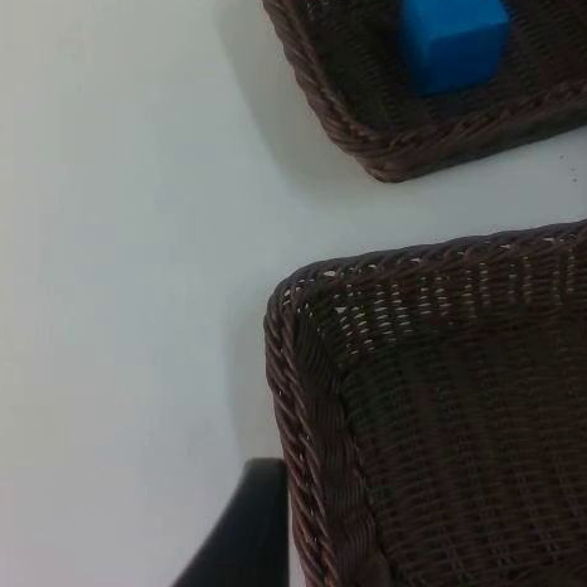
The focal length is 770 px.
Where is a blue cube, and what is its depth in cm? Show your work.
Pixel: (454, 27)
Opposite edges: (401, 39), (507, 39)
Span in pixels = 507 - 401 = 106 px
Physical span: about 6.6 cm
Distance from the camera = focal length * physical span / span in pixels = 770 * 6.6 / 106 = 47.9 cm
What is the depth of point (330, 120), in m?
0.426
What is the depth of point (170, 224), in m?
0.481
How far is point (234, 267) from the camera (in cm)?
46.5
